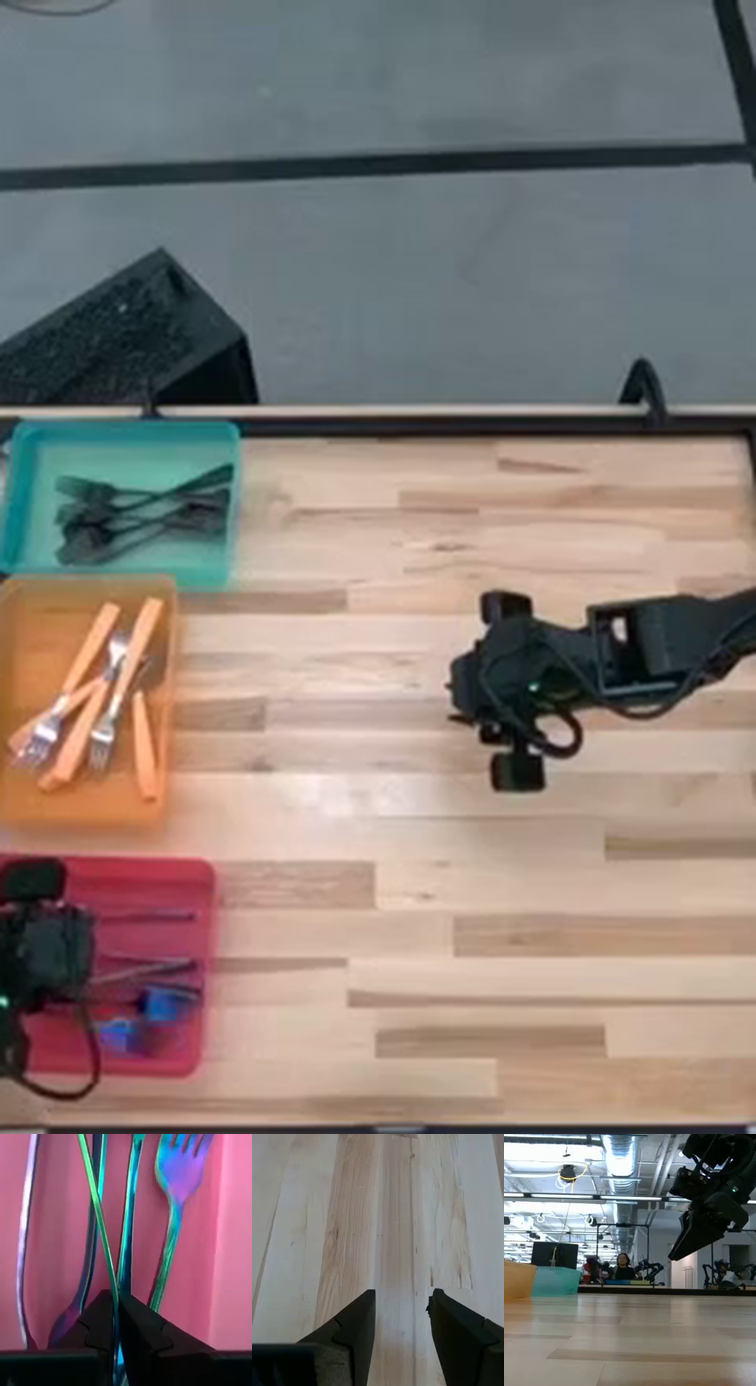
The spot at pixel [3, 1160] lies at roughly 0.09 m from the camera.
The range from the camera to the spot at pixel [107, 1272] is 0.11 m.
Of the spot at pixel [61, 1196] and the spot at pixel [237, 1140], the more remote from the camera is the spot at pixel [237, 1140].
The z-distance from the camera to the spot at pixel [78, 1134] is 0.10 m.
The spot at pixel [104, 1216] is at a depth of 0.10 m.
The spot at pixel [73, 1216] appears at a camera distance of 0.10 m.
